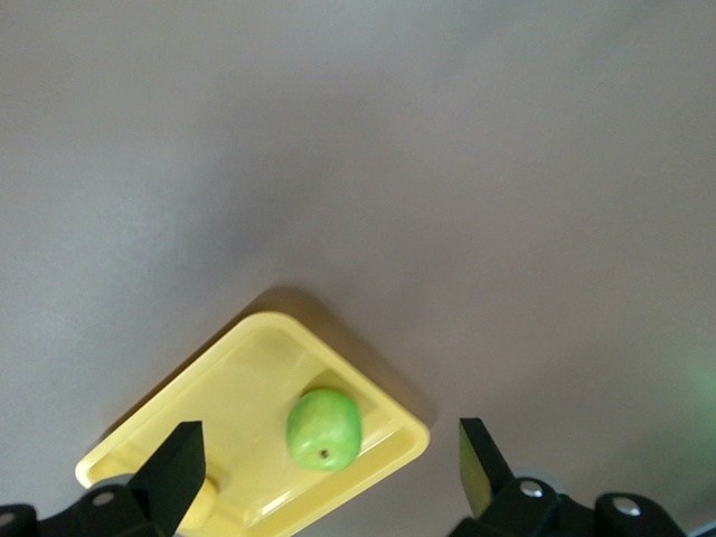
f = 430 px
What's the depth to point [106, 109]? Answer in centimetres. 33.3 cm from the camera.
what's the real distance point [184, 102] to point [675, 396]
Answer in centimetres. Straight line: 62.7 cm.
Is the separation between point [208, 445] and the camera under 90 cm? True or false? true
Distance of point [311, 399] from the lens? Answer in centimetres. Close to 44.8 cm.
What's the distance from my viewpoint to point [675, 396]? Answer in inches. 20.7 in or so.
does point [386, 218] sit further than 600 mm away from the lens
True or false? false
